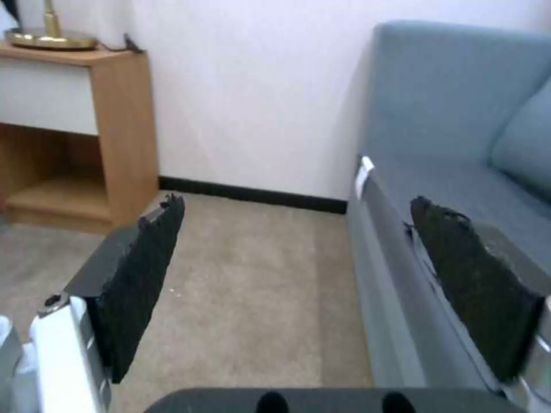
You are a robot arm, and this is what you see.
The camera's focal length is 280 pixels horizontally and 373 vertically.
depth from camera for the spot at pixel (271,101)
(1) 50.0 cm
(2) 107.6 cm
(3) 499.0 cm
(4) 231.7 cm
2

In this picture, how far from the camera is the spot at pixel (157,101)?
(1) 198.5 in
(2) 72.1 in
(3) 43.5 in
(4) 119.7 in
3

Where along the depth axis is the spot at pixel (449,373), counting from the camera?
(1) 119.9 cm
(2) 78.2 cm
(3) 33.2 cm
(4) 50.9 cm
3

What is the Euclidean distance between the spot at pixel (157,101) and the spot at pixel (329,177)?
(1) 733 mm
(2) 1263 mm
1

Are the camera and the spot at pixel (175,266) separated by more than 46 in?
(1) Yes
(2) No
2

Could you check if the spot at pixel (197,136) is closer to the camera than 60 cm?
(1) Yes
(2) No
2

